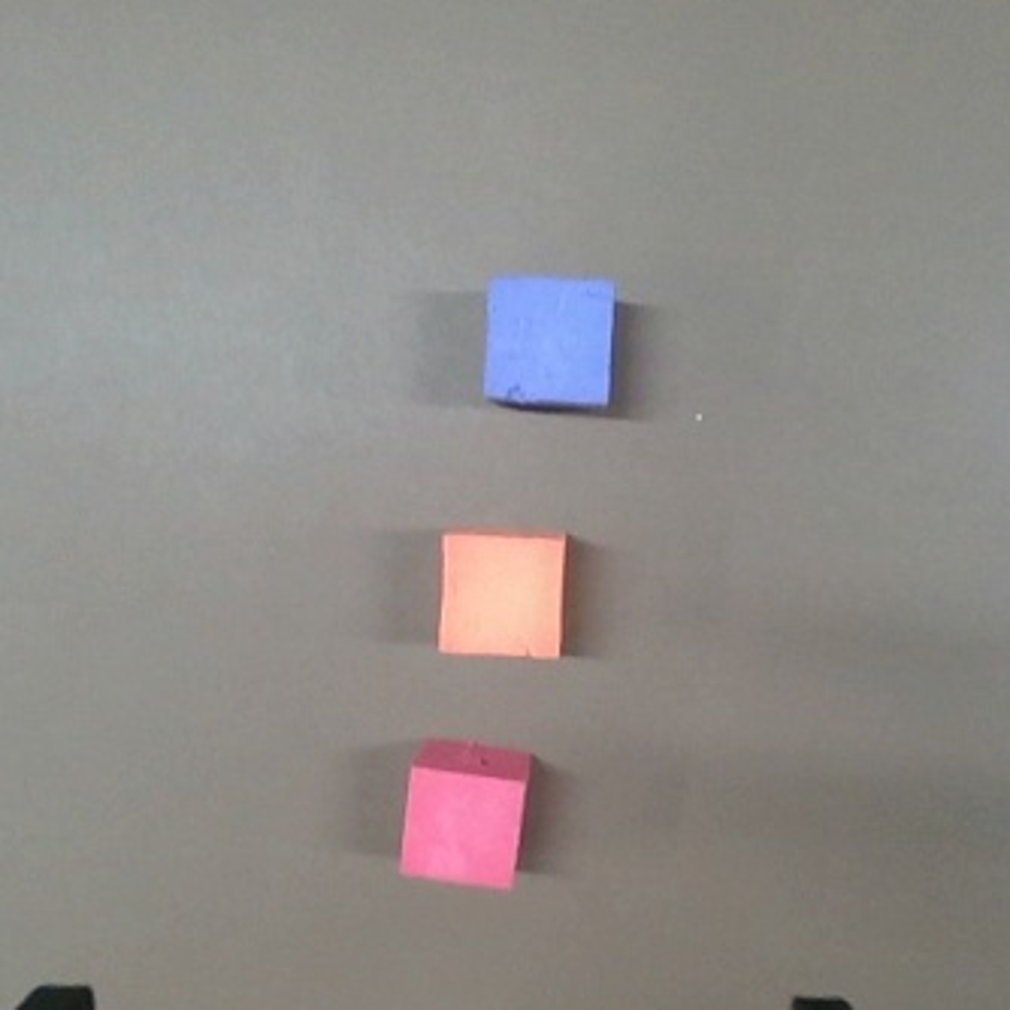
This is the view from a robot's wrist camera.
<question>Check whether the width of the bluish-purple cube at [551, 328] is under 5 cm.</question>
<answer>No</answer>
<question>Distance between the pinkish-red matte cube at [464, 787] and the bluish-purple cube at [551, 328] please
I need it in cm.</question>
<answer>23.5 cm</answer>
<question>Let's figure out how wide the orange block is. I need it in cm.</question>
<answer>6.0 cm</answer>
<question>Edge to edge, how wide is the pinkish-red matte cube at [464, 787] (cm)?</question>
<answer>5.8 cm</answer>
